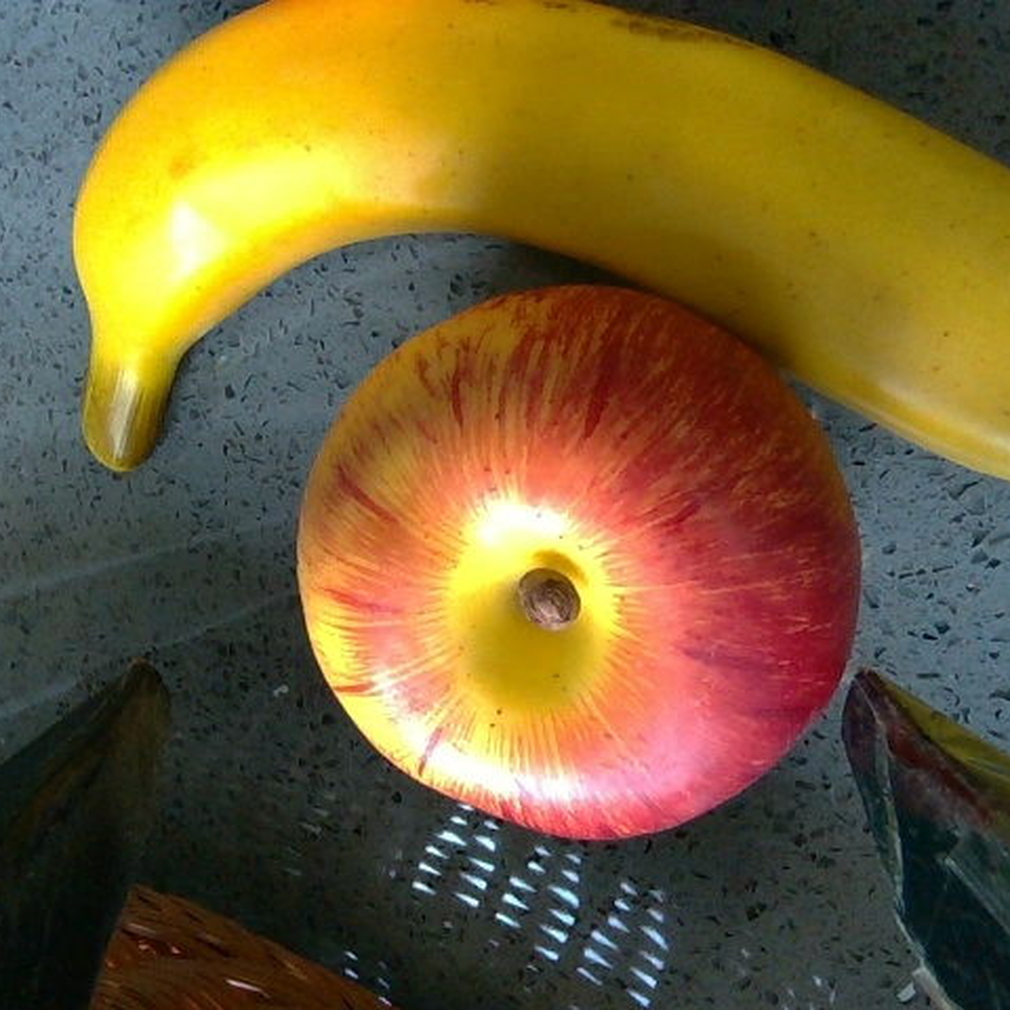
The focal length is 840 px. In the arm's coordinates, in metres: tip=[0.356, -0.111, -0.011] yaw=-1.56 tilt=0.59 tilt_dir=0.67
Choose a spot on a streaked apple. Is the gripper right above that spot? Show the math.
Streaked apple: at (577, 564)
Spot straight below the gripper: (500, 692)
Error right in the image ≈ 0.009 m
Error up in the image ≈ 0.016 m
Image right, in the arm's axes = (cos(yaw), sin(yaw)) = (cos(-1.56), sin(-1.56)) = (0.011, -1.000)
Image up, in the arm's axes = (-sin(yaw), cos(yaw)) = (1.000, 0.011)
Move = error right * image right + error up * image up = 0.009 * (0.011, -1.000) + 0.016 * (1.000, 0.011) = (0.016, -0.009) m
New position = tip + move = (0.356, -0.111) + (0.016, -0.009) = (0.372, -0.120) m
Length of the move = sqrt(0.016^2 + (-0.009)^2) = 0.018 m
Lined up (within 0.02 m)? 0.018 < 0.02, so yes
